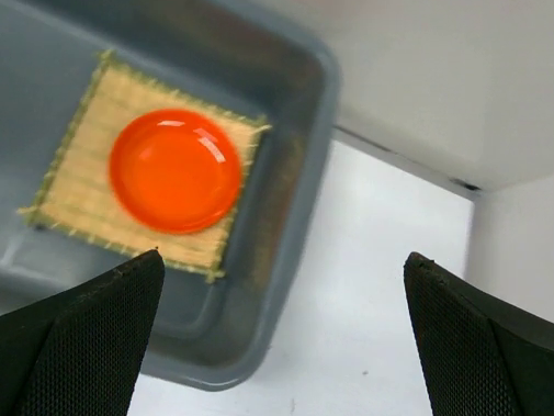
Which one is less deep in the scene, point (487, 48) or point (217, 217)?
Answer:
It's point (487, 48).
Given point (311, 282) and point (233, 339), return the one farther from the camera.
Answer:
Point (311, 282) is farther.
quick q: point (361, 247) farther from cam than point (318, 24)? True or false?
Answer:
true
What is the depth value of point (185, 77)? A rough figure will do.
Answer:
The depth is 552 millimetres.
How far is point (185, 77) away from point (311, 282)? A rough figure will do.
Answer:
Around 310 millimetres.
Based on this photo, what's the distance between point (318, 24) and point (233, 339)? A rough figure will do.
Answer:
It's about 337 millimetres.
